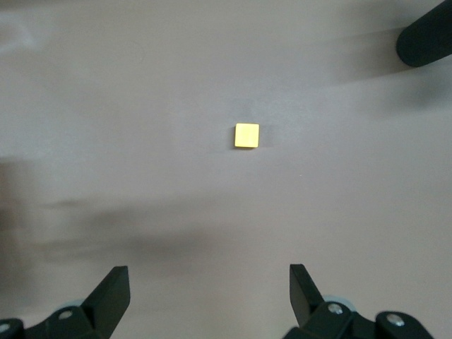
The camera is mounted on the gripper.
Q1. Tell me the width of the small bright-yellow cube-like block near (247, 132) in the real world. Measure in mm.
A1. I'd estimate 51 mm.

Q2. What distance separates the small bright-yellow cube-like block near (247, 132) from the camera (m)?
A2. I'd say 0.601 m.

